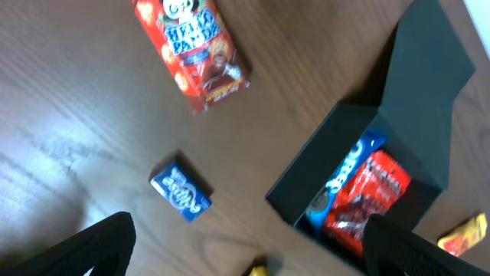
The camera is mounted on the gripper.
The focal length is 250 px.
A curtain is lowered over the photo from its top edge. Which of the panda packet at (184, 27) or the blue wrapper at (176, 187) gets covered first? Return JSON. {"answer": "the panda packet"}
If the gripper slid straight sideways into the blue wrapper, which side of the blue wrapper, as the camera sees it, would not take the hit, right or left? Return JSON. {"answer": "left"}
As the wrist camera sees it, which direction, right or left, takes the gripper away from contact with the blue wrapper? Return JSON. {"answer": "right"}
